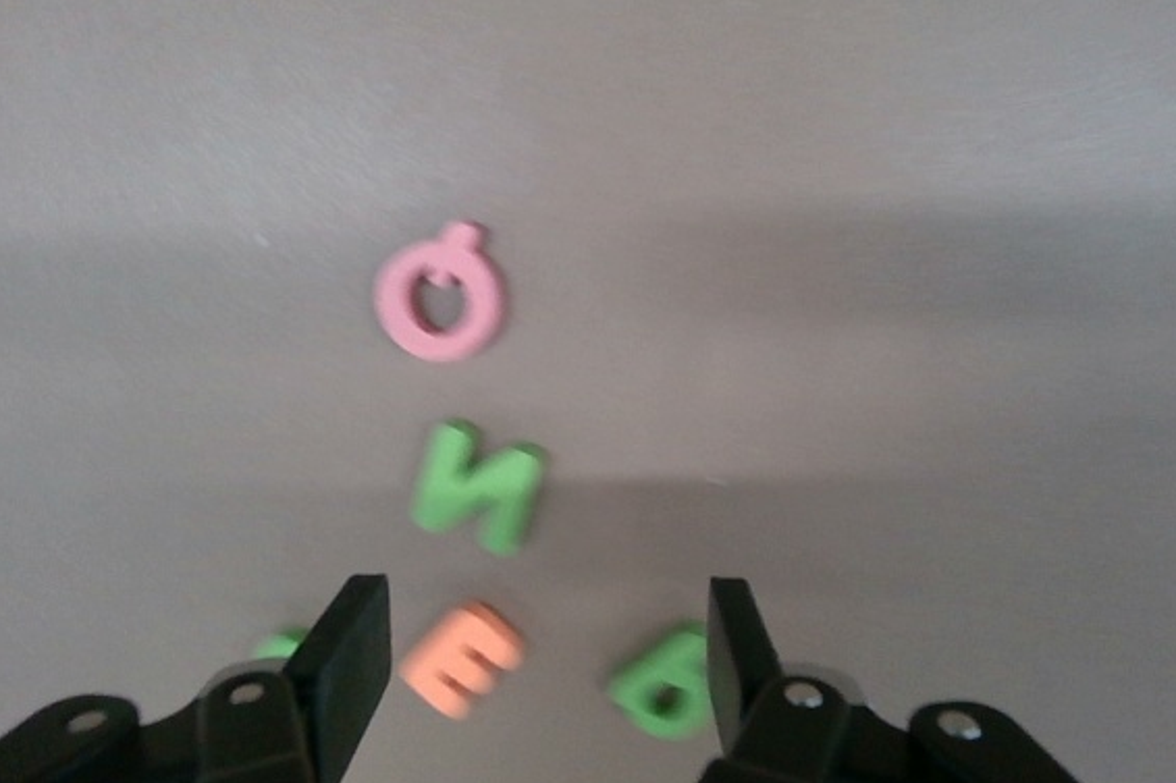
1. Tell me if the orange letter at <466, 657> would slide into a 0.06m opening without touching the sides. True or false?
true
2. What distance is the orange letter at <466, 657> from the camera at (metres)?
I'd say 0.235m.
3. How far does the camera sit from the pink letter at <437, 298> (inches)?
8.9in or so.
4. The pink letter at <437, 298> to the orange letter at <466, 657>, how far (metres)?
roughly 0.105m
